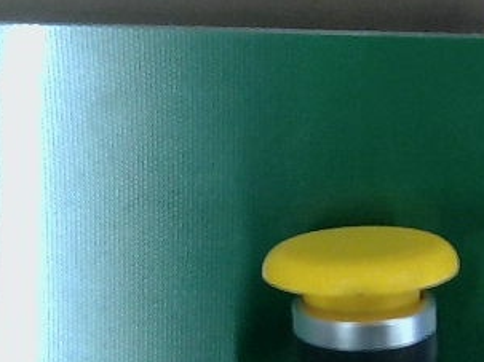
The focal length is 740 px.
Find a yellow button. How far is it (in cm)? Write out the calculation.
Location: (355, 273)
Edges: (262, 273), (456, 273)
Span in the image = 456 - 262 = 194 px
Actual span ≈ 4.0 cm
Distance = focal length × actual span / span in the image = 740 × 4.0 / 194 = 15.3 cm
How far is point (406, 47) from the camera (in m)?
0.165
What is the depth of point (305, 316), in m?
0.154
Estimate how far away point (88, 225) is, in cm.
17.5
